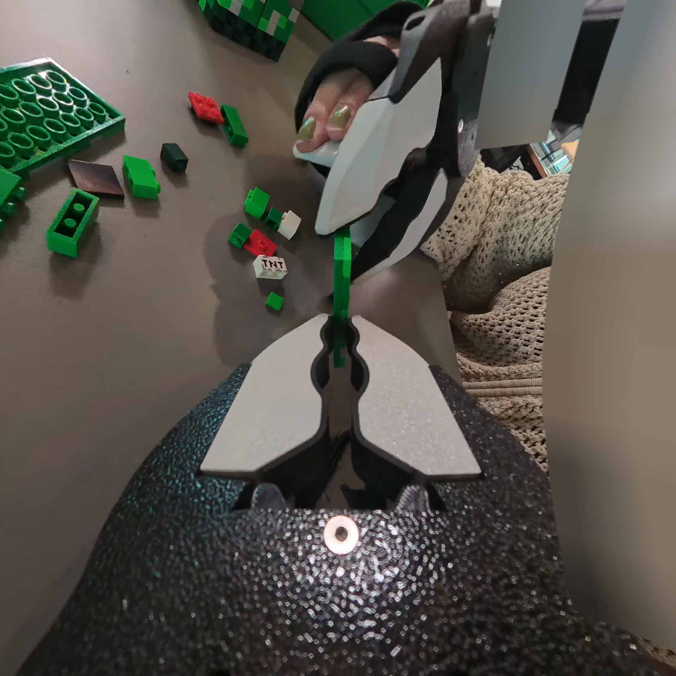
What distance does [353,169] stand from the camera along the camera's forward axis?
112mm

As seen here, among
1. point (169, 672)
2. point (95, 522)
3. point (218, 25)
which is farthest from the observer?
point (218, 25)

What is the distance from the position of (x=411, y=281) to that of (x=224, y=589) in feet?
0.871

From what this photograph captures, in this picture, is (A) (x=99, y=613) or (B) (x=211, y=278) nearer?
(A) (x=99, y=613)

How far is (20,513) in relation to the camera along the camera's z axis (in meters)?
0.079

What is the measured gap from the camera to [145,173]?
5.19 inches

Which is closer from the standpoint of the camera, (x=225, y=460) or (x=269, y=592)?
(x=269, y=592)

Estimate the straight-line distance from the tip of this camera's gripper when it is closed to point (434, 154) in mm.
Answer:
112

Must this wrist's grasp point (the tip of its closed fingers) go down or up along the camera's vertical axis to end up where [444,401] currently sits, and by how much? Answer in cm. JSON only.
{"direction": "down", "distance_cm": 2.8}

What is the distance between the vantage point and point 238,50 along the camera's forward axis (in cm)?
23.6

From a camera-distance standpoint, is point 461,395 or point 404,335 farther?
point 404,335

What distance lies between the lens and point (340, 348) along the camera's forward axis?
0.137 metres

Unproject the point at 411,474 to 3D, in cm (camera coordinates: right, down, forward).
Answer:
(1.7, 3.1, 6.4)

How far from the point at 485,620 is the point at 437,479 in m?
0.024

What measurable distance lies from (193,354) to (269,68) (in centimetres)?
28.4

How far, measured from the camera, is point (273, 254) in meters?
0.175

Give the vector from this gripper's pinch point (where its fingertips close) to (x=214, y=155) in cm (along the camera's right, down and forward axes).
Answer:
(-7.7, -10.3, 3.1)

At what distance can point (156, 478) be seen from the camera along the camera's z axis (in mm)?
62

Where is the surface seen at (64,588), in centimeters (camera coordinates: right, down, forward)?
(-7.6, 6.9, 7.8)

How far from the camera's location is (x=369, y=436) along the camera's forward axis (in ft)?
0.234

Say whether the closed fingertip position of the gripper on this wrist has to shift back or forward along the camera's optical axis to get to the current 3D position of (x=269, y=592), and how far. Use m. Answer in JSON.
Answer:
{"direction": "back", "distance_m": 0.101}

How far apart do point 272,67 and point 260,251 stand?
0.221 m

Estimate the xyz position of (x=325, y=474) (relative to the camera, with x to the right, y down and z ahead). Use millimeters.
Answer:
(-6, 68, 141)

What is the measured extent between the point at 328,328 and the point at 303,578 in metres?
0.086

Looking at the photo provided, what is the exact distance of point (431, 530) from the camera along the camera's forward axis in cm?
5.0

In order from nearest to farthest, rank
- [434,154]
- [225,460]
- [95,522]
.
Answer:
[225,460] → [95,522] → [434,154]

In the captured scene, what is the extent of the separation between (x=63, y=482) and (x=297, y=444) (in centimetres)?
7.7
